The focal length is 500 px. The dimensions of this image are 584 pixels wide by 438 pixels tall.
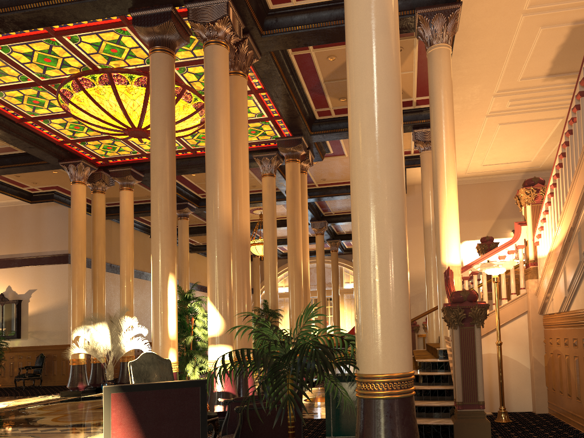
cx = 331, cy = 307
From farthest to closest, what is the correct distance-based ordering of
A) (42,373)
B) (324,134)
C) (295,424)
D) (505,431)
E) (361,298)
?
(42,373), (324,134), (505,431), (295,424), (361,298)

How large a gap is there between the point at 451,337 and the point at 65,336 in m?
14.7

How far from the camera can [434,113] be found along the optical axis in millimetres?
7279

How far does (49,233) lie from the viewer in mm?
16598

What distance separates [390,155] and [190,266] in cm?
2402

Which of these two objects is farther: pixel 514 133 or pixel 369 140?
pixel 514 133

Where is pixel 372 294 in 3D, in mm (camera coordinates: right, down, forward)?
(249, -77, 2975)

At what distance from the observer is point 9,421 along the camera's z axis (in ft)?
27.1

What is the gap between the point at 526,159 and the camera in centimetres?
1514

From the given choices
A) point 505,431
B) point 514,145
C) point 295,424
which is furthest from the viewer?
point 514,145

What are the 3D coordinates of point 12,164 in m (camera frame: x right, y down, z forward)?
(-8.23, -3.67, 12.74)

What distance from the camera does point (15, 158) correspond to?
41.7 ft

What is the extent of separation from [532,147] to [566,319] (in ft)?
32.8

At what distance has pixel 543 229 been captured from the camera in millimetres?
6559

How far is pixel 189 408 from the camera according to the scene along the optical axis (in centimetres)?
329

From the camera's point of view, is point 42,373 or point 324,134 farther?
point 42,373

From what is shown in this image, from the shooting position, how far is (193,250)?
2540cm

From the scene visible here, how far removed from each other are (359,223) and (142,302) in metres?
19.7

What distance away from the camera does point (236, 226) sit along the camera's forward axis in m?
7.61

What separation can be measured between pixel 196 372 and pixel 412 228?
1144 centimetres

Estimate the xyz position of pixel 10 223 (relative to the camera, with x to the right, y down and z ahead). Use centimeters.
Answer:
(-1093, -284, 1685)

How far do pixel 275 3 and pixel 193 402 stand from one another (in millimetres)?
6650

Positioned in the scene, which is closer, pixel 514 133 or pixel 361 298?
pixel 361 298
